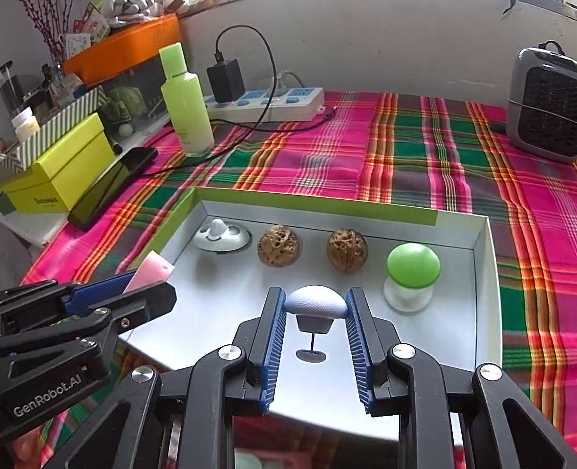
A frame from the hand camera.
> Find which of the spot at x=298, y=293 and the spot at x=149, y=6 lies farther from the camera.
Checking the spot at x=298, y=293 against the spot at x=149, y=6, the farther from the camera turns out to be the spot at x=149, y=6.
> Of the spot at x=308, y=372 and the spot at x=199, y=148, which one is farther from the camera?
From the camera's viewpoint, the farther of the spot at x=199, y=148 and the spot at x=308, y=372 is the spot at x=199, y=148.
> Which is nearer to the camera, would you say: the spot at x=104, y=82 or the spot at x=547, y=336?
The nearer to the camera, of the spot at x=104, y=82 and the spot at x=547, y=336, is the spot at x=547, y=336.
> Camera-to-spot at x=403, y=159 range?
The spot at x=403, y=159 appears at a camera distance of 279 millimeters.
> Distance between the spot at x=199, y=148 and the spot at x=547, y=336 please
The spot at x=199, y=148 and the spot at x=547, y=336 sit about 414 millimeters from each other.
